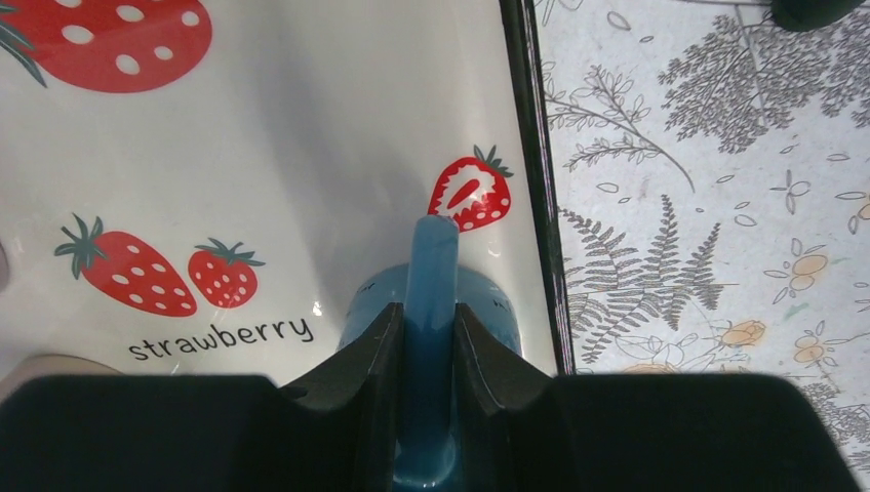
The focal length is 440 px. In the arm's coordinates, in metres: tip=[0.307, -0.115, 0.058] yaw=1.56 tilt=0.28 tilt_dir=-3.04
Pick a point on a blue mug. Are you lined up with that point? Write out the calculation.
Blue mug: pixel (427, 284)
Spot straight below the gripper: (430, 306)
Error right in the image ≈ 0.000 m
Error up in the image ≈ 0.022 m
Image right, in the arm's axes = (cos(yaw), sin(yaw)) = (cos(1.56), sin(1.56)) = (0.011, 1.000)
Image up, in the arm's axes = (-sin(yaw), cos(yaw)) = (-1.000, 0.011)
Move = error right × image right + error up × image up = 0.000 × (0.011, 1.000) + 0.022 × (-1.000, 0.011) = (-0.022, 0.000) m
Target = tip + move = (0.307, -0.115) + (-0.022, 0.000) = (0.285, -0.115) m
Distance to move = √((-0.022)² + 0.000²) = 0.022 m
Lined up (within 0.02 m)? 0.022 ≥ 0.02, so no
